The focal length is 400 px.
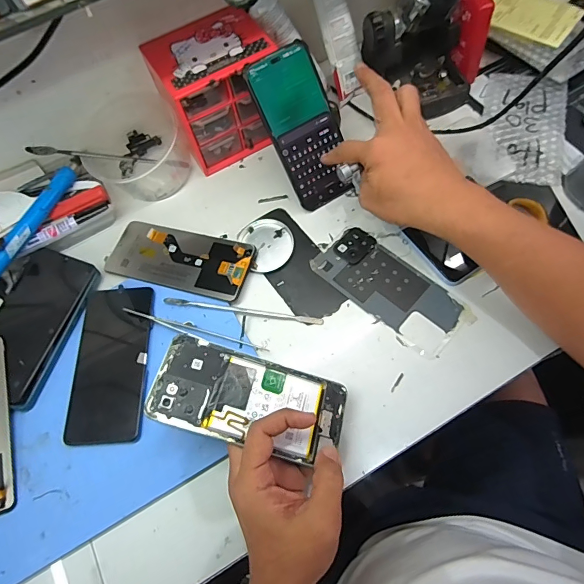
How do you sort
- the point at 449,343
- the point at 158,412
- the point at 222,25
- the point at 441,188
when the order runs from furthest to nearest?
the point at 222,25
the point at 449,343
the point at 441,188
the point at 158,412

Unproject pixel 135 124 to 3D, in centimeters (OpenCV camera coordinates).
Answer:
(-19.8, -21.2, 50.7)

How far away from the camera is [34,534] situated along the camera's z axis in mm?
343

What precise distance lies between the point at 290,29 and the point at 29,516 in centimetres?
56.5

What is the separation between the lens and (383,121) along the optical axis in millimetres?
377

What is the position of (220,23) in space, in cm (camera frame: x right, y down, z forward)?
(-7.9, -29.8, 44.6)

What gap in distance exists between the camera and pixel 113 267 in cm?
45.3

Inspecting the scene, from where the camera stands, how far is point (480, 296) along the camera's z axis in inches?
16.30

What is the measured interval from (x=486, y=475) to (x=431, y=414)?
0.209 meters

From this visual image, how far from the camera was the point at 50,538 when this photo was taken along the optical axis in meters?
0.343

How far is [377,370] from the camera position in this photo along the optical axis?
0.392 m

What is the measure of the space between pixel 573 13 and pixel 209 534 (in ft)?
2.381

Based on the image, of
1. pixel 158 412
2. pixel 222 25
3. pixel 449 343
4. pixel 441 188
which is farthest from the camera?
pixel 222 25

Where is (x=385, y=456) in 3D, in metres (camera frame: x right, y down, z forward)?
(0.084, 0.148, 0.362)

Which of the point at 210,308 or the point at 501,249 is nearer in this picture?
the point at 501,249

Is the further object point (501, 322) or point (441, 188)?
point (501, 322)

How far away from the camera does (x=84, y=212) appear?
1.508ft

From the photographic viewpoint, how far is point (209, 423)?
32.3 cm

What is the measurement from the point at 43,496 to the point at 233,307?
23.9 centimetres

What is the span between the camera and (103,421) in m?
0.371

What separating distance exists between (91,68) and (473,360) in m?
0.509

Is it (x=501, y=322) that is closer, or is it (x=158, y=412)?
(x=158, y=412)

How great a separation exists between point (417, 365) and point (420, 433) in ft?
0.204
